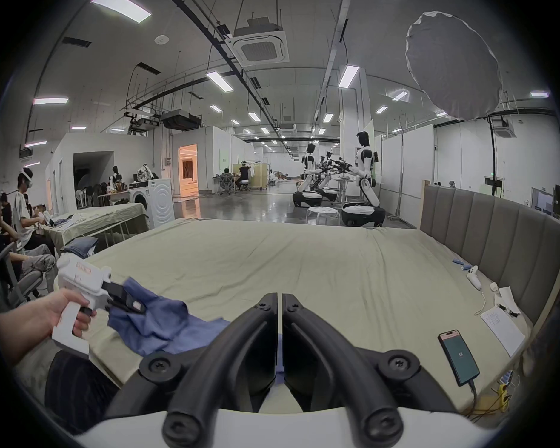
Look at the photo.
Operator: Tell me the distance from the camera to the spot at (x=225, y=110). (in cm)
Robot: 747 cm from the camera.
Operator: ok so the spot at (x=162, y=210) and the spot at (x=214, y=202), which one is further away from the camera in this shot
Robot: It would be the spot at (x=214, y=202).
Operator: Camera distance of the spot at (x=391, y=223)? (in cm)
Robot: The camera is 285 cm from the spot at (x=391, y=223).
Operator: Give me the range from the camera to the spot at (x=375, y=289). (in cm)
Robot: Roughly 45 cm.
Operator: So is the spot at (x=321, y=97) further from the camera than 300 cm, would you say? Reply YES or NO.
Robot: YES.
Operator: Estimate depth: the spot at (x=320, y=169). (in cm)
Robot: Depth: 380 cm.
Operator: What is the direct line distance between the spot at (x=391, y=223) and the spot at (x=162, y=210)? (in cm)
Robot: It comes to 418 cm.
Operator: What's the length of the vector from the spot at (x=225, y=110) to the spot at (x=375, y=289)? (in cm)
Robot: Around 994 cm, point to point.
